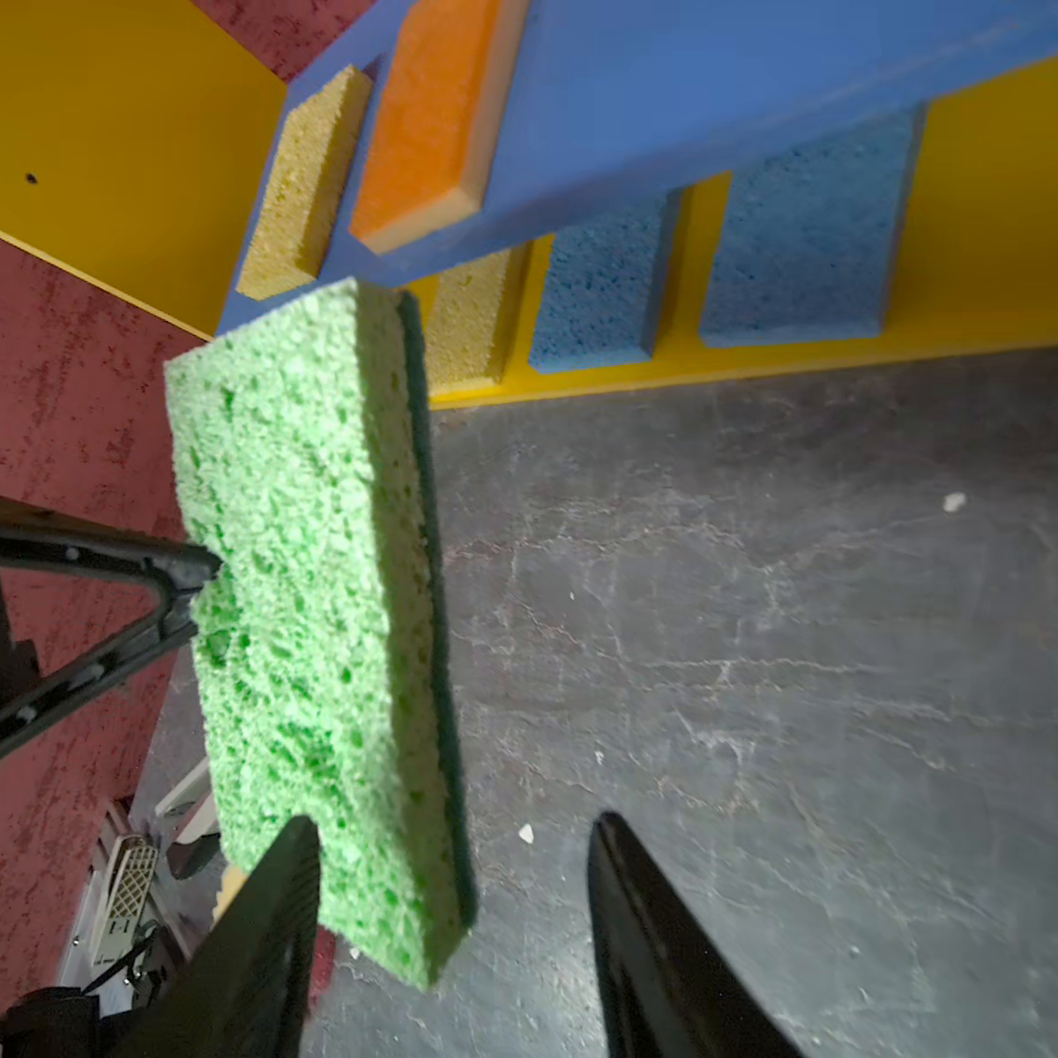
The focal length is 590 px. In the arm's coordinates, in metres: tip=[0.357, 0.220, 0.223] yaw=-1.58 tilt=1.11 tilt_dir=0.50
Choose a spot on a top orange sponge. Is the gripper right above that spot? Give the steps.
Top orange sponge: pixel (457, 46)
Spot straight below the gripper: (826, 836)
Gap right in the picture ≈ -0.025 m
Gap up in the picture ≈ 0.278 m
Picture right, in the arm's axes = (cos(yaw), sin(yaw)) = (cos(-1.58), sin(-1.58)) = (-0.009, -1.000)
Picture up, in the arm's axes = (-sin(yaw), cos(yaw)) = (1.000, -0.009)
Move = gap right * picture right + gap up * picture up = -0.025 * (-0.009, -1.000) + 0.278 * (1.000, -0.009) = (0.278, 0.022) m
New position = tip + move = (0.357, 0.220) + (0.278, 0.022) = (0.635, 0.242) m
Length of the move = sqrt(0.278^2 + 0.022^2) = 0.279 m
Lined up (within 0.02 m)? 0.279 >= 0.02, so no
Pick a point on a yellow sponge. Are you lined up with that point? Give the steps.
Yellow sponge: pixel (322, 126)
Spot straight below the gripper: (826, 836)
Gap right in the picture ≈ -0.134 m
Gap up in the picture ≈ 0.346 m
Picture right, in the arm's axes = (cos(yaw), sin(yaw)) = (cos(-1.58), sin(-1.58)) = (-0.009, -1.000)
Picture up, in the arm's axes = (-sin(yaw), cos(yaw)) = (1.000, -0.009)
Move = gap right * picture right + gap up * picture up = -0.134 * (-0.009, -1.000) + 0.346 * (1.000, -0.009) = (0.347, 0.131) m
New position = tip + move = (0.357, 0.220) + (0.347, 0.131) = (0.704, 0.351) m
Length of the move = sqrt(0.347^2 + 0.131^2) = 0.371 m
Lined up (within 0.02 m)? 0.371 >= 0.02, so no
